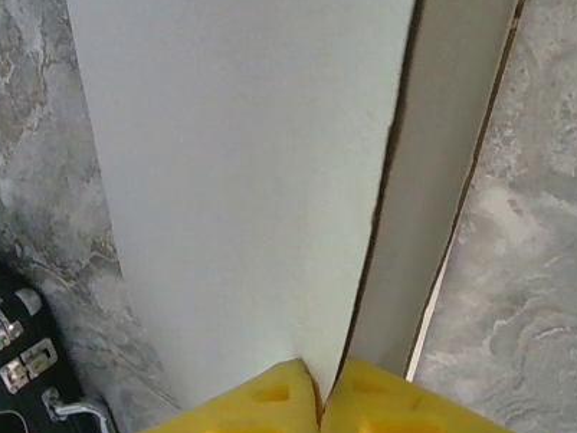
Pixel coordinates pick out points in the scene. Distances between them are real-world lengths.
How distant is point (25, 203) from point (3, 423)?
17.7 centimeters

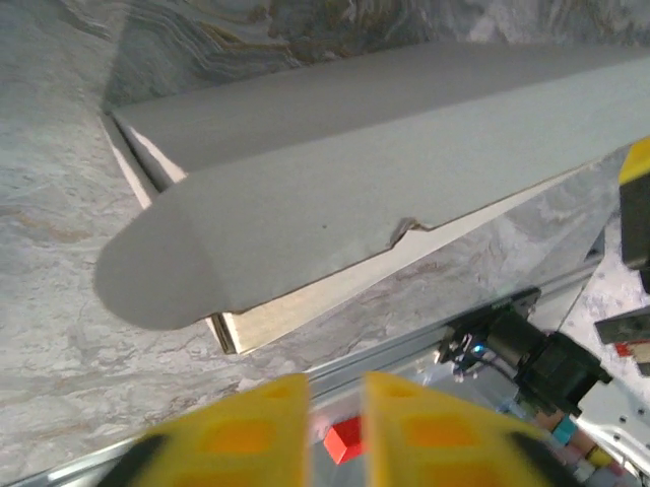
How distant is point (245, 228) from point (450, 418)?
5.0 centimeters

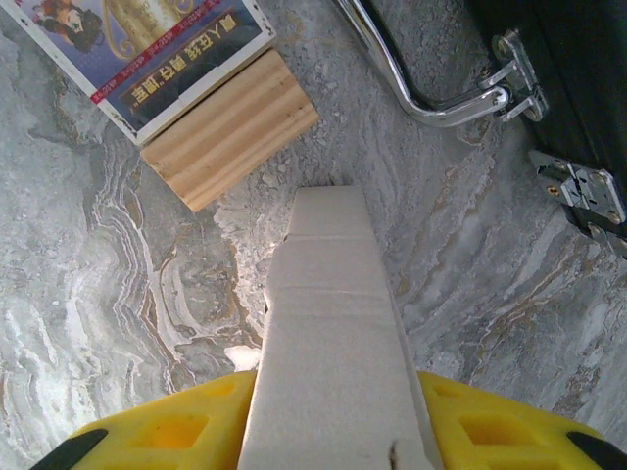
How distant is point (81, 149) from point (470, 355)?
22.9 centimeters

